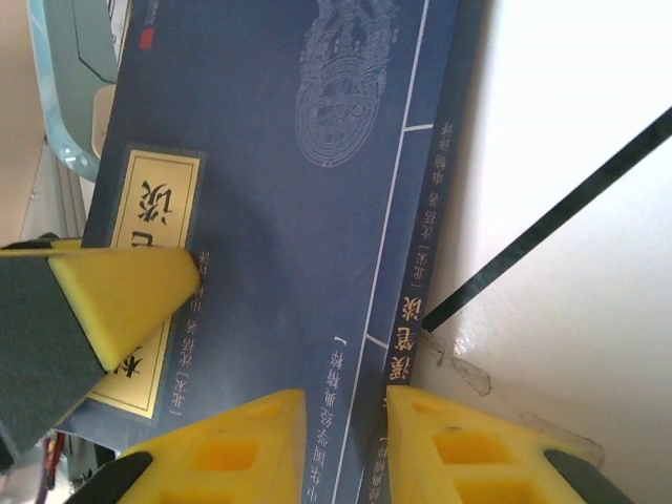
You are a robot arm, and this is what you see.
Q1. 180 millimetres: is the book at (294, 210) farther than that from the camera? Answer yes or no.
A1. No.

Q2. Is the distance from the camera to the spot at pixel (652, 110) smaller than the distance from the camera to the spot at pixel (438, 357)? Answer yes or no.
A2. Yes.

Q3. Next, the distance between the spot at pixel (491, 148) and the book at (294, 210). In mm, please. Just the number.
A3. 57

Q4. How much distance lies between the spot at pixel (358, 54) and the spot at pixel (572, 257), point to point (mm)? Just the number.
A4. 77

